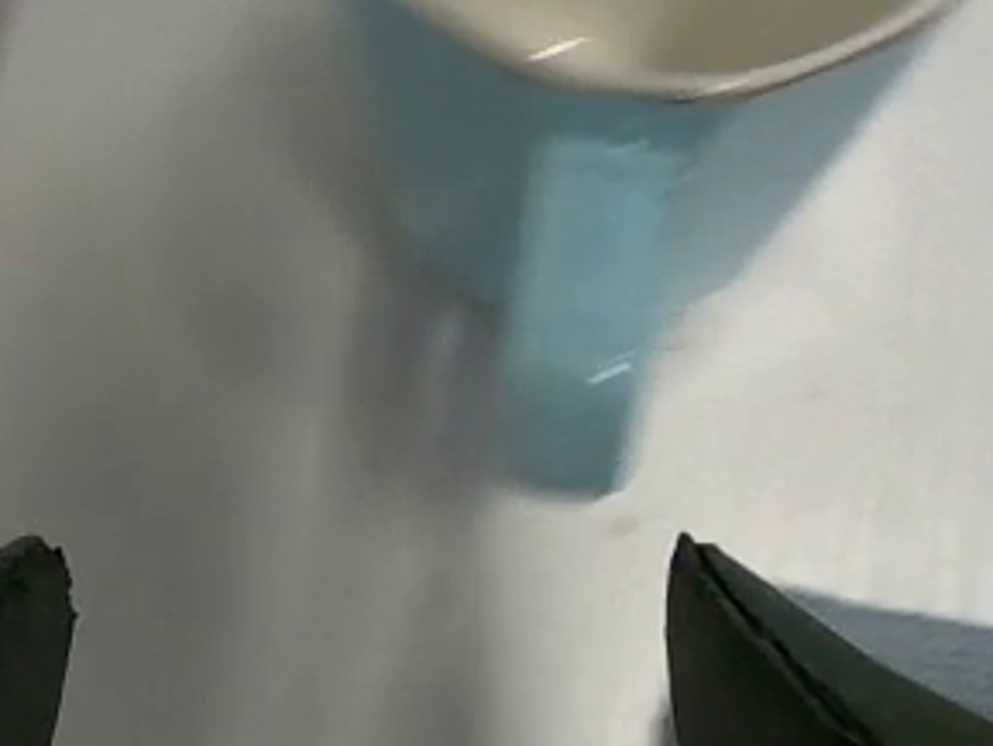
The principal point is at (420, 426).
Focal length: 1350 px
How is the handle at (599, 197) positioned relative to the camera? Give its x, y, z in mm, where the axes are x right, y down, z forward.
(19, -24, 143)
